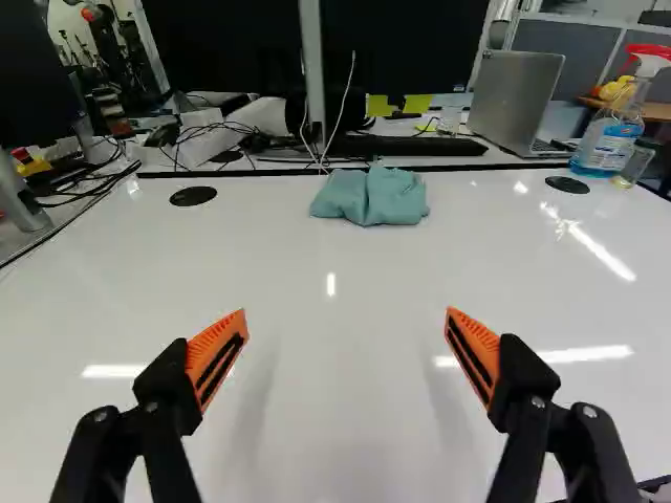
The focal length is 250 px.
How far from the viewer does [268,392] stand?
21.8 centimetres

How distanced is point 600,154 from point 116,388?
949 mm

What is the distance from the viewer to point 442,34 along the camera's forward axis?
55.1 cm

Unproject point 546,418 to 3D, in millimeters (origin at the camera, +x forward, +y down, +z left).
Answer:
(98, 63, -81)

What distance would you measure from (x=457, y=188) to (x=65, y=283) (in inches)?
27.06

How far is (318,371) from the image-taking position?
23.2 cm

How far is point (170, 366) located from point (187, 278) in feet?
0.830

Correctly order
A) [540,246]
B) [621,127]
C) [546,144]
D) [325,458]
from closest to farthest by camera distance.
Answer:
[325,458], [540,246], [621,127], [546,144]

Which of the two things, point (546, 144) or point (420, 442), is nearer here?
point (420, 442)

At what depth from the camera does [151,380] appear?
10.7 cm

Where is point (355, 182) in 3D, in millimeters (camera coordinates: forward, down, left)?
(510, -160, -22)

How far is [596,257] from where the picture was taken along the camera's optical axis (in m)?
0.370

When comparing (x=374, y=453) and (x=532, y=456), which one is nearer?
(x=532, y=456)

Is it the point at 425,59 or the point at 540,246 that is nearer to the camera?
the point at 540,246

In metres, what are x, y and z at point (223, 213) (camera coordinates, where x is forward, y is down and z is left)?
(0.466, -0.090, 0.227)

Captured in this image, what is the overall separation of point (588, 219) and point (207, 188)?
2.498 ft

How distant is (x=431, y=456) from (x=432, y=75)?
0.766 metres

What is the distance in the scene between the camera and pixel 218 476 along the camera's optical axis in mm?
173

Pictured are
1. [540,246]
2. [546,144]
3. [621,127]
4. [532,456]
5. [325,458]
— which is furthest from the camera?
[546,144]

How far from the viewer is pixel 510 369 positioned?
0.113 meters

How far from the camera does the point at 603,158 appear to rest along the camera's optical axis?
57.0 cm

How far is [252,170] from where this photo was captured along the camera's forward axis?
61.3 cm

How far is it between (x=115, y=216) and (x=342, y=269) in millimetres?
443
